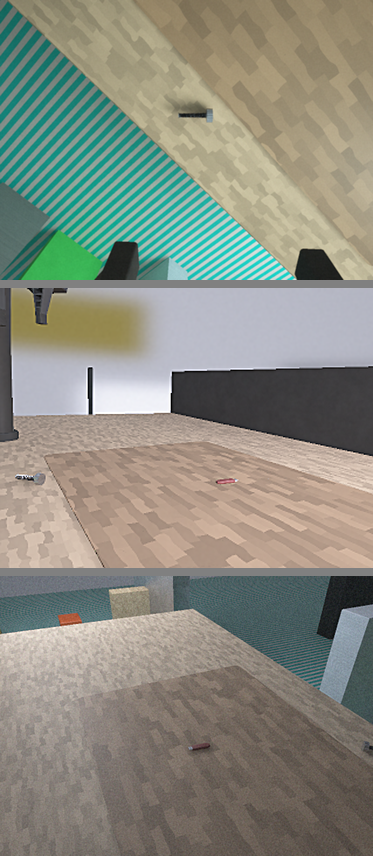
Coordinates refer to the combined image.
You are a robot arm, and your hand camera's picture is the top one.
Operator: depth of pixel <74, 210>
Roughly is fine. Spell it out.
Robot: One hundred twenty centimetres.
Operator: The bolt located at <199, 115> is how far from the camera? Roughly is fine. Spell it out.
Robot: Thirty-two centimetres.
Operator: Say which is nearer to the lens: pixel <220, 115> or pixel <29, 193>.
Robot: Pixel <220, 115>.
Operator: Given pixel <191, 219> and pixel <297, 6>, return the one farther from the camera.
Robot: Pixel <191, 219>.
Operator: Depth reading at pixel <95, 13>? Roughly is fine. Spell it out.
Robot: Twenty-nine centimetres.
